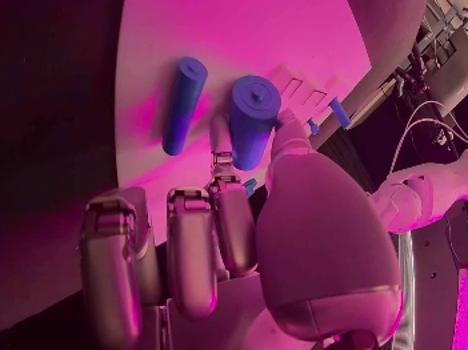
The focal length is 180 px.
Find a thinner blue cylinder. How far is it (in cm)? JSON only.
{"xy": [183, 107], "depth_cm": 8.0}
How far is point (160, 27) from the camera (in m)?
0.06
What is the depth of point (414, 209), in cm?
28.5
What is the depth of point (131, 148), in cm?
9.5
